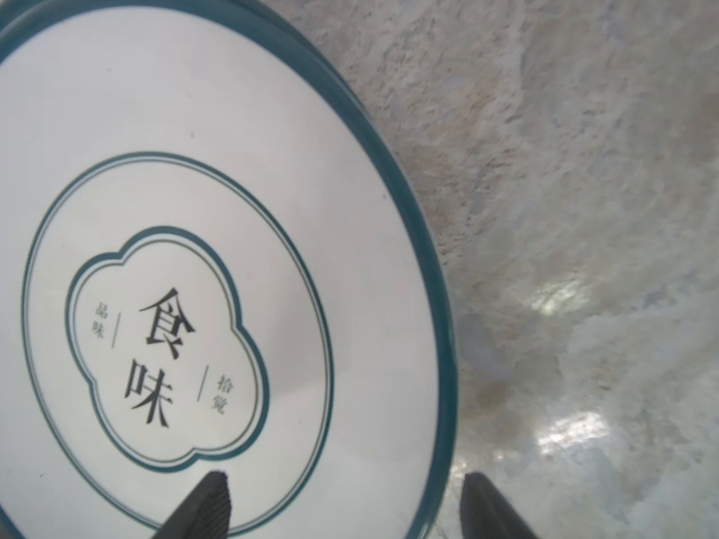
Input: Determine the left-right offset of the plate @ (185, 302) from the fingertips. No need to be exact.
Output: For the plate @ (185, 302): 5 centimeters to the left.
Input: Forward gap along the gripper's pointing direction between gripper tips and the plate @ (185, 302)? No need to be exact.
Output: 4 centimeters in the pointing direction.
